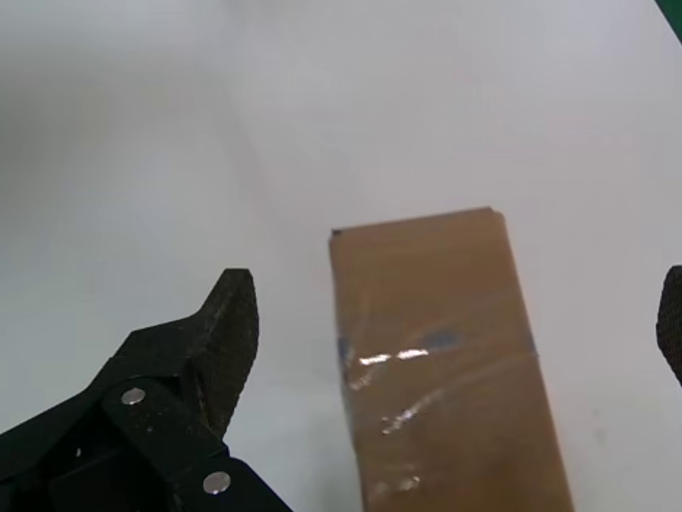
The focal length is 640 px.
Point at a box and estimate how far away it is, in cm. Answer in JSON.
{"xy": [447, 367], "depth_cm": 16.6}
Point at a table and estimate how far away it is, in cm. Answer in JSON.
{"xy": [166, 89], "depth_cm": 50.3}
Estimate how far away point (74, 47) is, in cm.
52.1
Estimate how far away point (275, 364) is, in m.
0.41
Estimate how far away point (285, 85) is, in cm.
50.5
